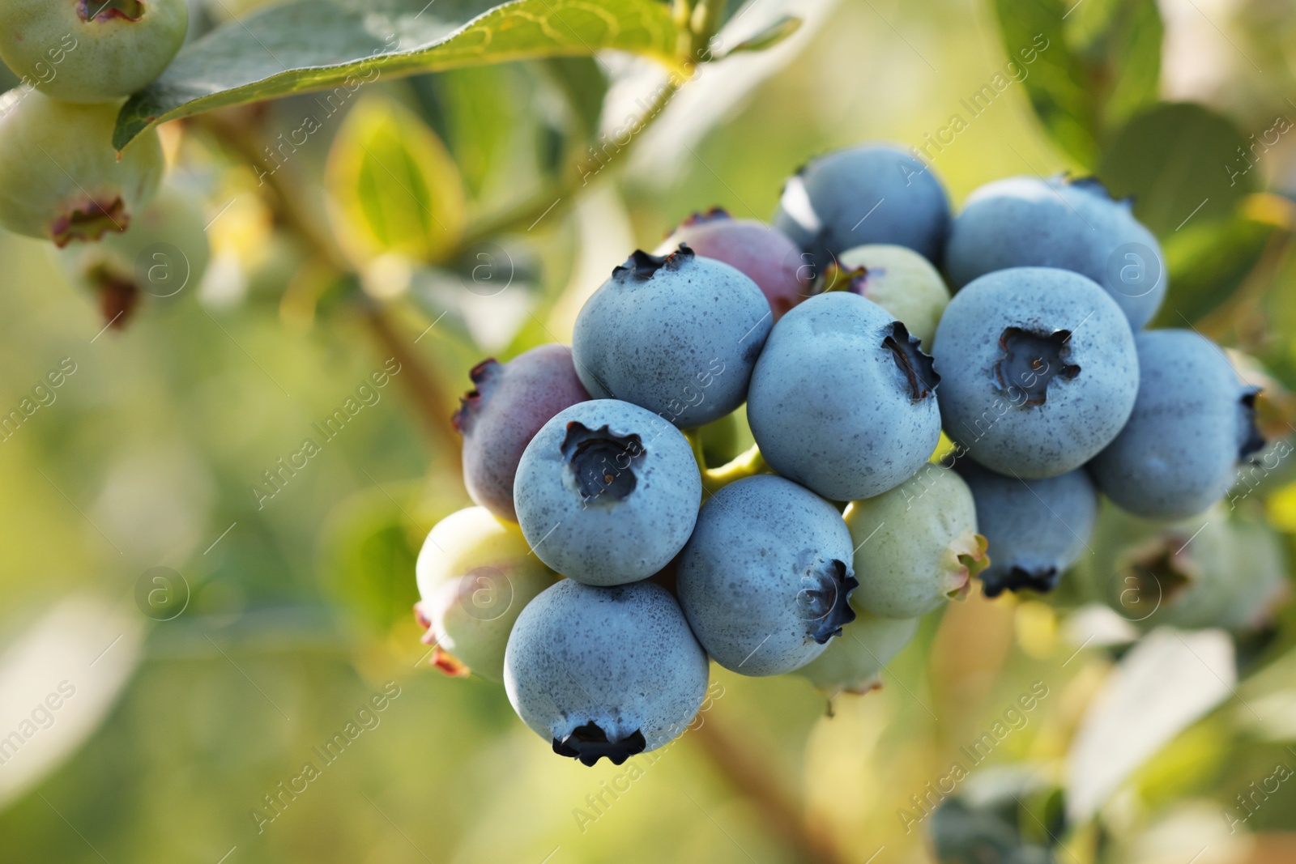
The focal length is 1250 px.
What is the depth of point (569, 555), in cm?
7.7
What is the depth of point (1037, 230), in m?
0.095
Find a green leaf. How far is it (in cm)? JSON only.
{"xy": [393, 185], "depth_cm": 14.5}
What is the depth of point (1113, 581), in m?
0.110
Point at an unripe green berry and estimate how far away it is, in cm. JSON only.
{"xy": [1185, 569], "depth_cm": 11.0}
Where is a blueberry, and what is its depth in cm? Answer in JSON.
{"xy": [1059, 239], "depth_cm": 9.6}
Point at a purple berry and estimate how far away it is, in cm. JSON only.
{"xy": [511, 417], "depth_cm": 8.6}
